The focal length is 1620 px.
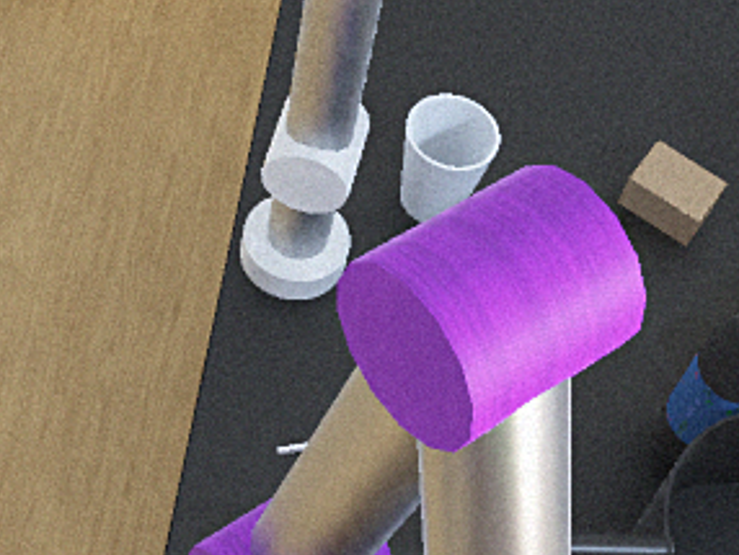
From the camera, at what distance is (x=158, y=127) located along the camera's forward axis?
2295mm

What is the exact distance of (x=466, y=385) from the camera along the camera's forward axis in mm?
584

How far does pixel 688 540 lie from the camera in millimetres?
1215

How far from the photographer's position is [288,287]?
1.26m

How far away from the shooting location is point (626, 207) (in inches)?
54.48

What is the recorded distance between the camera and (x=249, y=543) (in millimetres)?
932

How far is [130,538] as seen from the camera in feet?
6.43

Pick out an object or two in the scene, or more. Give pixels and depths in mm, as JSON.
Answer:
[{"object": "box", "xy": [673, 192], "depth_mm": 1354}]

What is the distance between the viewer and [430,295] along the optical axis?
1.916ft
